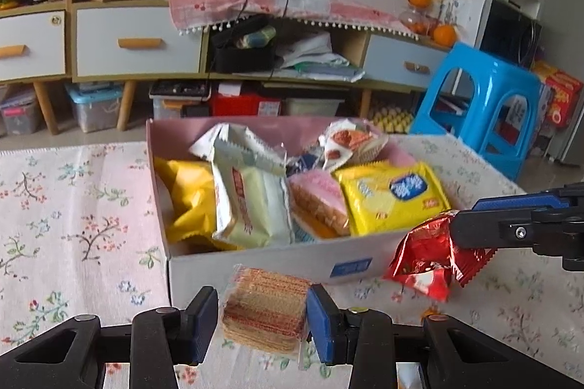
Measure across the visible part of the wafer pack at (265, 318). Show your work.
Physical size ~ 3.2 cm
Opposite edges: (259, 350), (275, 273)
Size in the image = sqrt((275 - 259)**2 + (350 - 273)**2) = 79 px
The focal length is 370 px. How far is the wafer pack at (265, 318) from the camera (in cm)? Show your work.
Depth = focal length * physical size / size in the image = 370 * 3.2 / 79 = 15.0 cm
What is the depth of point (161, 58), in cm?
96.2
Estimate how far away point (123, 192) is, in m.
0.318
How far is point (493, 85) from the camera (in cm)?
93.0
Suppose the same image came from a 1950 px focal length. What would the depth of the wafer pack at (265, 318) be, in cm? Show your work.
Depth = focal length * physical size / size in the image = 1950 * 3.2 / 79 = 79.0 cm
